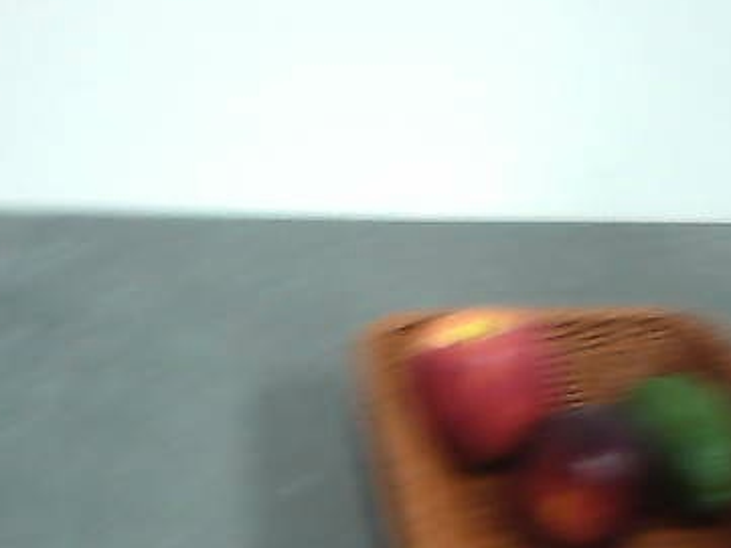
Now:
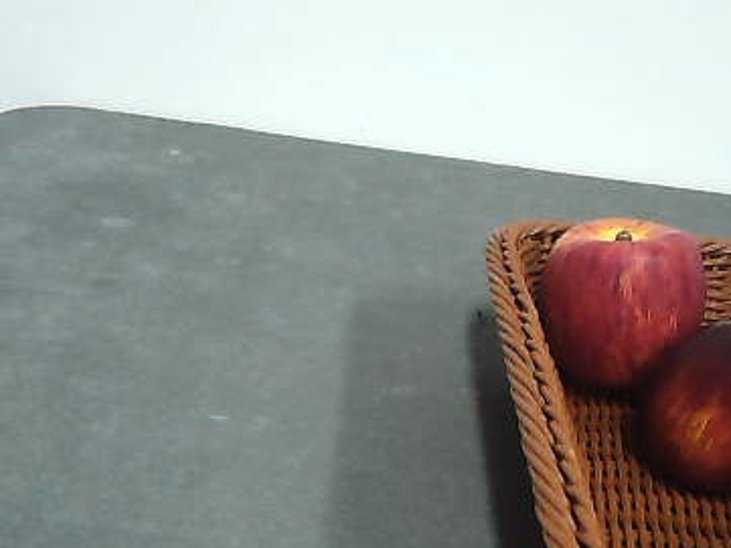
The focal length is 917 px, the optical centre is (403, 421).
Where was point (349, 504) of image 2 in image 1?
out of view
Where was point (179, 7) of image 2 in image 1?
[43, 107]
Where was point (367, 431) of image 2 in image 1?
[272, 535]
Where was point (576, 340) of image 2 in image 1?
[448, 428]
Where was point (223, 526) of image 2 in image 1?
out of view
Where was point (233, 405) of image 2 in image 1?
[146, 527]
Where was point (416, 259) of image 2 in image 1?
[301, 341]
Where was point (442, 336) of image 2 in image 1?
[332, 422]
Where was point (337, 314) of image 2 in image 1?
[233, 412]
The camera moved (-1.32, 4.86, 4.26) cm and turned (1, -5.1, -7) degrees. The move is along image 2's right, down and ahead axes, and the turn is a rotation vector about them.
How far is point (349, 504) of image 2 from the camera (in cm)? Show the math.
Same point in image 1: out of view, so can't triangulate
Depth ~ 33.0 cm
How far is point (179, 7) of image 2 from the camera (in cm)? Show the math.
Same point in image 1: (43, 107)
Lens distortion: small
With the camera's turn undone = (43, 107) rotated by (-1, 5.1, 7) degrees = (174, 98)
Shift in y = 98 - 7 = 91 px
Pixels from centre = 98 - 421 = -323 px
Depth = (focal length * move down - pixels from centre * move ahead) / shift = (917 * 4.86 - (-323) * 4.26) / 91 = (4456.62 - (-1375.98)) / 91 = 5832.6 / 91 = 64.1 cm
